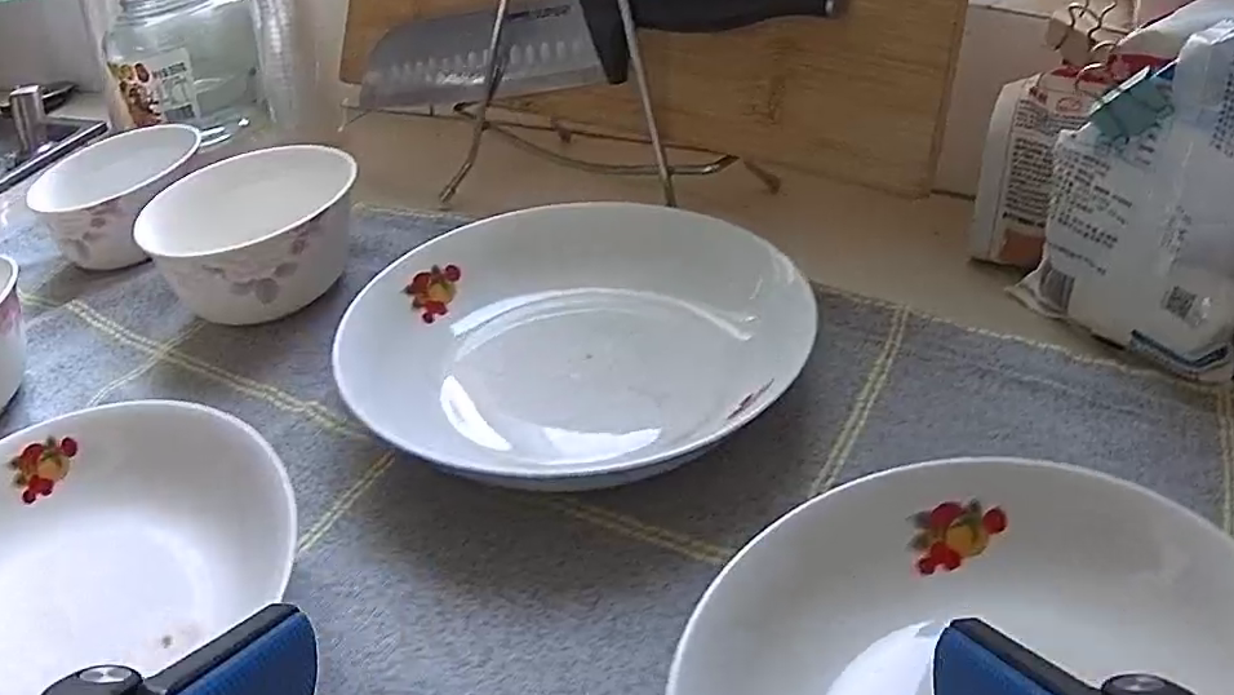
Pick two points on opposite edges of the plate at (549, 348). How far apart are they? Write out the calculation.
Real size ≈ 17.9 cm
Opposite edges: (333, 356), (814, 338)
Size in pixels = √((814 - 333)² + (356 - 338)²) = 481 px
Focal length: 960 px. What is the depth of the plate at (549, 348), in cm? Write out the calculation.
Distance from the camera = focal length × real size / size in pixels = 960 × 17.9 / 481 = 35.7 cm
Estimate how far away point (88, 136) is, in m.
0.694
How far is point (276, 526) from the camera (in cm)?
28.3
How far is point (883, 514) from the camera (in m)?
0.278
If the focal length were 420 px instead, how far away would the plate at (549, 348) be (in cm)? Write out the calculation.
Distance from the camera = focal length × real size / size in pixels = 420 × 17.9 / 481 = 15.6 cm
